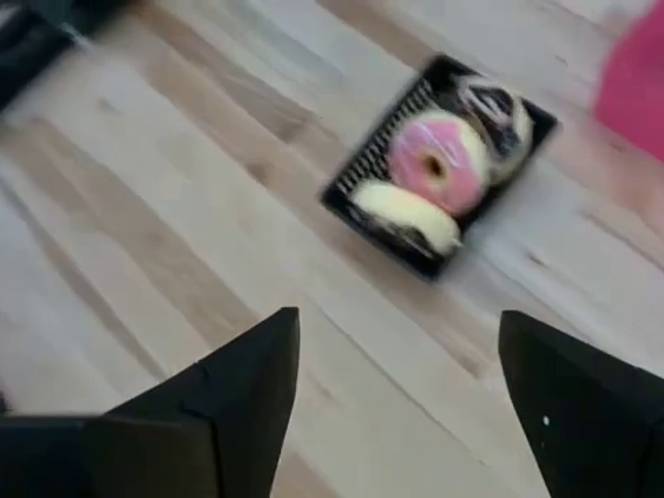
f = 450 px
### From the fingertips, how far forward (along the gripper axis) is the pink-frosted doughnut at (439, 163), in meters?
0.253 m

